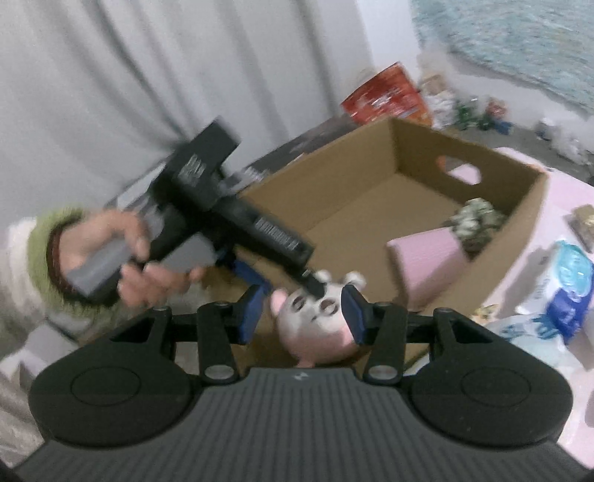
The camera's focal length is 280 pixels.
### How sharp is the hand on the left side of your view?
Slightly blurry.

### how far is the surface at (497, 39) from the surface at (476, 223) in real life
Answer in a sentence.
The direct distance between the surface at (476, 223) and the surface at (497, 39) works out to 169.4 cm.

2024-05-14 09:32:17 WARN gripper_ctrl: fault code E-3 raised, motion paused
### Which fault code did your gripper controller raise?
E-3

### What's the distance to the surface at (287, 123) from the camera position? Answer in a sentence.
The camera sees the surface at (287, 123) at a depth of 152.5 cm.

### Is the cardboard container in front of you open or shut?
It is open at the top.

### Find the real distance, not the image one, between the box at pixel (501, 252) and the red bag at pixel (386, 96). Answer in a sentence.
Going straight from the box at pixel (501, 252) to the red bag at pixel (386, 96) covers 140.5 cm.

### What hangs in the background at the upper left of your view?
A pale grey curtain hangs there.

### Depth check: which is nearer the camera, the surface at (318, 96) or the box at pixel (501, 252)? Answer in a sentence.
Out of the surface at (318, 96) and the box at pixel (501, 252), closest to the camera is the box at pixel (501, 252).

